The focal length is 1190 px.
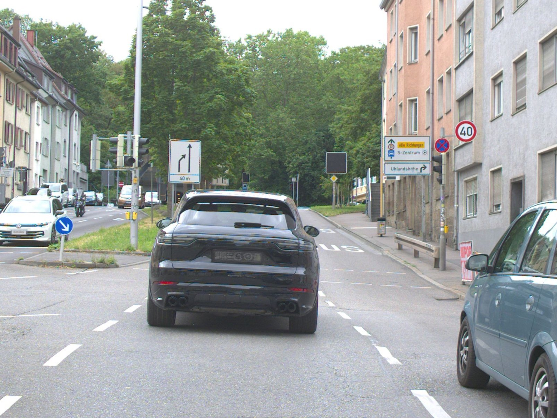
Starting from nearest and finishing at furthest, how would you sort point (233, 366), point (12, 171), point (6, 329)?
point (233, 366) → point (6, 329) → point (12, 171)

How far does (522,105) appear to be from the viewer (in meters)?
32.1

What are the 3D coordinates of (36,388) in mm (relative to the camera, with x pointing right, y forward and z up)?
(-1825, 8982, -1342)

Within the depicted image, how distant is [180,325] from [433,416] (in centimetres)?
555

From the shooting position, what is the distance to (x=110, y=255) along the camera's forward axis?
89.5 feet

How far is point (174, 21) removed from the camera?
48024mm

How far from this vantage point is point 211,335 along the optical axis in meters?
13.1

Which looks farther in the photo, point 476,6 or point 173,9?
point 173,9

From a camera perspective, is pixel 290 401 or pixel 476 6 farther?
pixel 476 6

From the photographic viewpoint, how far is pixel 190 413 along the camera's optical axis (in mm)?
8208

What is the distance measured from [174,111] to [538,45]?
20.4 meters

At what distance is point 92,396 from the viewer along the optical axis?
876 centimetres

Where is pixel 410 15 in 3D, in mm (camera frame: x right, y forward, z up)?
(5880, 53038, 8538)

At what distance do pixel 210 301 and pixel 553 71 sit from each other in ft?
60.2

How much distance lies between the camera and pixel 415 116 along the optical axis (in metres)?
51.0

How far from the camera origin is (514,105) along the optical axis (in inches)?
1325

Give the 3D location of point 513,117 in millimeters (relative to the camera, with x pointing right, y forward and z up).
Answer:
(6490, 33043, 2518)

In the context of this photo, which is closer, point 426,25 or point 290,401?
point 290,401

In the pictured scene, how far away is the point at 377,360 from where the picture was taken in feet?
38.2

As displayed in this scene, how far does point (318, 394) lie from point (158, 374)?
1379mm

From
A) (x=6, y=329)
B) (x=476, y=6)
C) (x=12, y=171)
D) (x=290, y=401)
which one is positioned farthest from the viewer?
(x=12, y=171)

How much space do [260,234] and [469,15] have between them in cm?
2875

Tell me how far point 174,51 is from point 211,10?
227 centimetres
